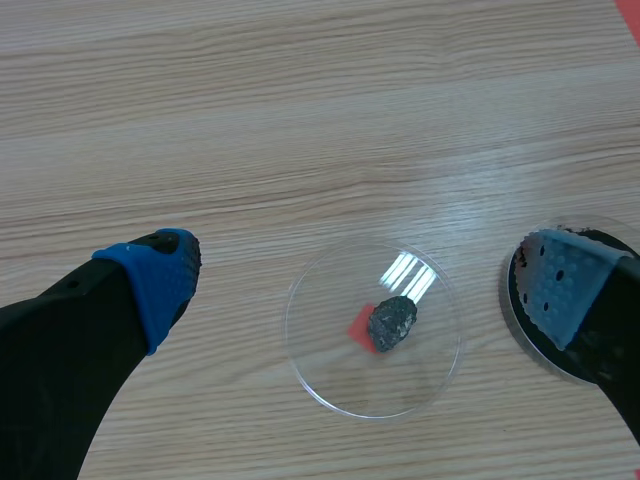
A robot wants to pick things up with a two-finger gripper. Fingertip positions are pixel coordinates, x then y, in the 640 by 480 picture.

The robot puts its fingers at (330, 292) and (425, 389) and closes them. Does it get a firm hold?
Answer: Yes

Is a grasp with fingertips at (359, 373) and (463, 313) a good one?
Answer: No

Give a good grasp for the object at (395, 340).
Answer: [[363, 295], [419, 354]]

